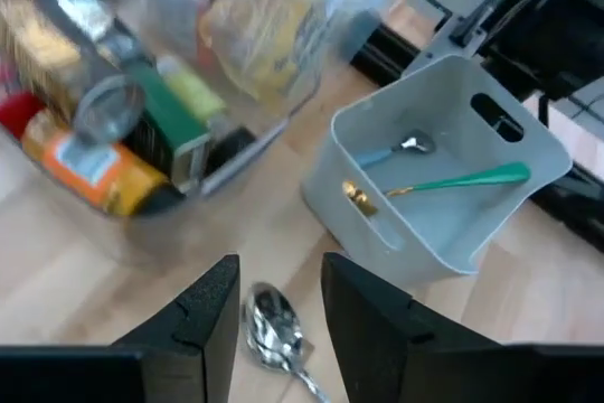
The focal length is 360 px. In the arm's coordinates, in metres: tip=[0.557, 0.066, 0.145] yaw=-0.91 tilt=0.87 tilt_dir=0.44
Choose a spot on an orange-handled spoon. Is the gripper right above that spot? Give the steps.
Orange-handled spoon: at (274, 326)
Going straight down, the gripper lands at: (207, 341)
Offset right in the image ≈ 0.046 m
Offset up in the image ≈ 0.011 m
Image right, in the arm's axes = (cos(yaw), sin(yaw)) = (cos(-0.91), sin(-0.91)) = (0.614, -0.790)
Image up, in the arm's axes = (-sin(yaw), cos(yaw)) = (0.790, 0.614)
Move = offset right × image right + offset up × image up = 0.046 × (0.614, -0.790) + 0.011 × (0.790, 0.614) = (0.037, -0.030) m
New position = tip + move = (0.557, 0.066) + (0.037, -0.030) = (0.594, 0.036) m
Length of the move = √(0.037² + (-0.030)²) = 0.048 m
Lined up (within 0.02 m)? 0.048 ≥ 0.02, so no
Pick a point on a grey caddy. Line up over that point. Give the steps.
Grey caddy: at (414, 240)
Going straight down, the gripper lands at: (207, 341)
Offset right in the image ≈ 0.115 m
Offset up in the image ≈ 0.053 m
Image right, in the arm's axes = (cos(yaw), sin(yaw)) = (cos(-0.91), sin(-0.91)) = (0.614, -0.790)
Image up, in the arm's axes = (-sin(yaw), cos(yaw)) = (0.790, 0.614)
Move = offset right × image right + offset up × image up = 0.115 × (0.614, -0.790) + 0.053 × (0.790, 0.614) = (0.112, -0.058) m
New position = tip + move = (0.557, 0.066) + (0.112, -0.058) = (0.669, 0.008) m
Length of the move = √(0.112² + (-0.058)²) = 0.126 m
Lined up to begin with (within 0.02 m)? 0.126 ≥ 0.02, so no
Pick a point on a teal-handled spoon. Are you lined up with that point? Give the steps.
Teal-handled spoon: at (461, 180)
Going straight down, the gripper lands at: (207, 341)
Offset right in the image ≈ 0.214 m
Offset up in the image ≈ 0.137 m
Image right, in the arm's axes = (cos(yaw), sin(yaw)) = (cos(-0.91), sin(-0.91)) = (0.614, -0.790)
Image up, in the arm's axes = (-sin(yaw), cos(yaw)) = (0.790, 0.614)
Move = offset right × image right + offset up × image up = 0.214 × (0.614, -0.790) + 0.137 × (0.790, 0.614) = (0.240, -0.085) m
New position = tip + move = (0.557, 0.066) + (0.240, -0.085) = (0.797, -0.019) m
Length of the move = √(0.240² + (-0.085)²) = 0.255 m
Lined up (within 0.02 m)? 0.255 ≥ 0.02, so no
